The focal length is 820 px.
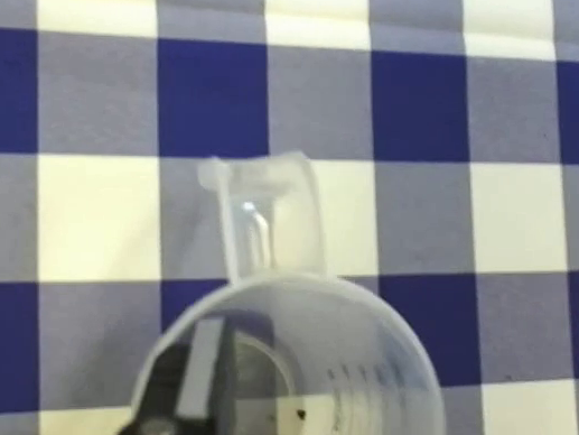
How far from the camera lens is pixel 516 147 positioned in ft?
1.094

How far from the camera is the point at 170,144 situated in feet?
0.984

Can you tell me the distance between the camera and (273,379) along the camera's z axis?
11.50 inches

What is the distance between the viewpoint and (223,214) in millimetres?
293

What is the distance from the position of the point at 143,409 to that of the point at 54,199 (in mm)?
176

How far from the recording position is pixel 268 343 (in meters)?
0.290

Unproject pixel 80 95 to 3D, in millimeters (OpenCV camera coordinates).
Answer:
(-74, -43, 295)

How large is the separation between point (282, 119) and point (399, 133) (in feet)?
0.153

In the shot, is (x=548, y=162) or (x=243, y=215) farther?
(x=548, y=162)

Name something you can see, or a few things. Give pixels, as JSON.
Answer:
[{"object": "jug", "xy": [392, 391]}]

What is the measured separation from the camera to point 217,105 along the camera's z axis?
306 millimetres

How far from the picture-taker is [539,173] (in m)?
0.334

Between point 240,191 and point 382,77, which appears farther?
point 382,77

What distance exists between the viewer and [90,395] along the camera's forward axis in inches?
11.05

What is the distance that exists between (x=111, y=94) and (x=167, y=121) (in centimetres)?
2.2

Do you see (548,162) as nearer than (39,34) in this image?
No

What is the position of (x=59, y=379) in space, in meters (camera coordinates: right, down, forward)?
(-0.078, 0.055, 0.279)

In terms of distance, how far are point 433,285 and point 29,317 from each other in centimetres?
14.9
